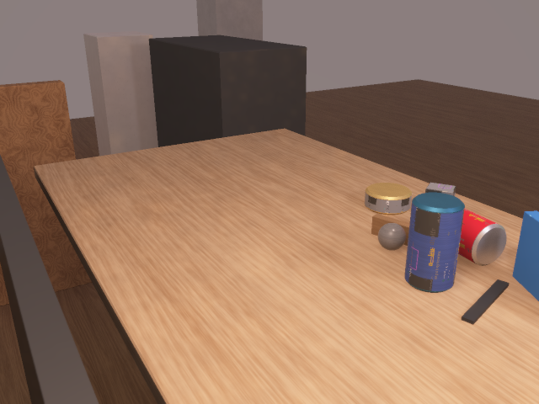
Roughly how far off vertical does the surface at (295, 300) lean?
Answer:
about 90 degrees
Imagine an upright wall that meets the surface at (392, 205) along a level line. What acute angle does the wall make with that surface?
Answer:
about 0 degrees
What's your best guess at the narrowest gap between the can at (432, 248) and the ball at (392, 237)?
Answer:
about 5.2cm
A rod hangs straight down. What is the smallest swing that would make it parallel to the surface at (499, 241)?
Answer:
about 0 degrees
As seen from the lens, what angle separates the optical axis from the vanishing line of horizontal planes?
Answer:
about 22 degrees
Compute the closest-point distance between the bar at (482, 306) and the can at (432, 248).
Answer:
about 3.9cm
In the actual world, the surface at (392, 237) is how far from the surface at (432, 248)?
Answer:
about 12.1cm
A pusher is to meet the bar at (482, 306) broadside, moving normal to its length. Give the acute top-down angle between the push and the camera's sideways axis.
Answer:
about 42 degrees
